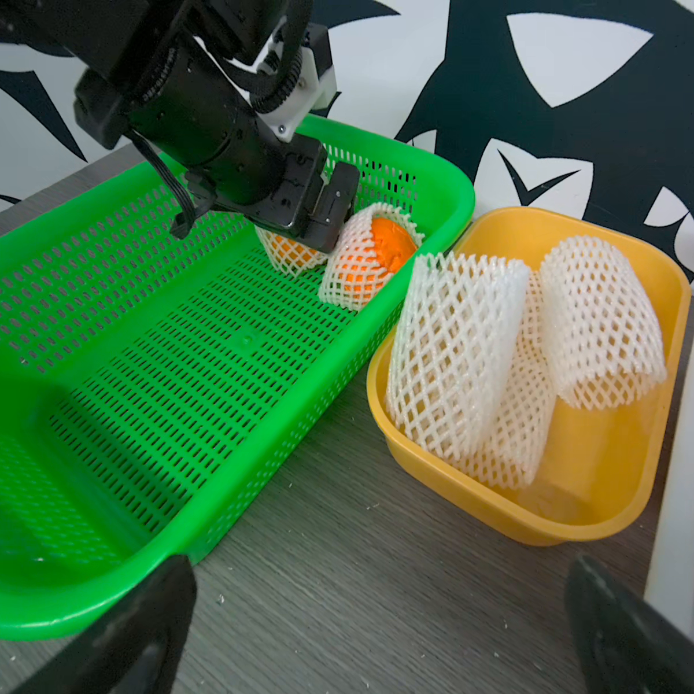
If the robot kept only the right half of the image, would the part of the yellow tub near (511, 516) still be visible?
yes
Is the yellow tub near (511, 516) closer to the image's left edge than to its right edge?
no
